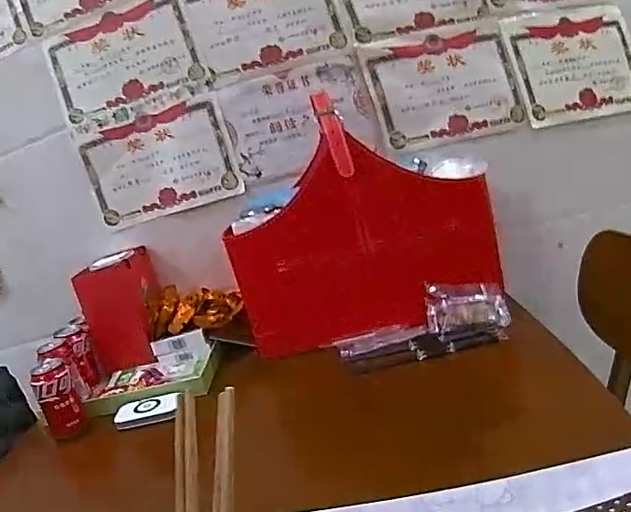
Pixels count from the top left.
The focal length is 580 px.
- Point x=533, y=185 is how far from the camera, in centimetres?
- Maybe 102.8 cm.
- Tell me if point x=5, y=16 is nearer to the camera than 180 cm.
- yes
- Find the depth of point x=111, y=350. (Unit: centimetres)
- The camera is 93.9 cm from point x=111, y=350.
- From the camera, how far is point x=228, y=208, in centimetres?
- The camera is 104.0 cm from point x=228, y=208.
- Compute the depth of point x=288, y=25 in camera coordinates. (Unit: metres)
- That's 0.968 m.
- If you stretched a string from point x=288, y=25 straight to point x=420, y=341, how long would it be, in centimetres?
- approx 58.0 cm
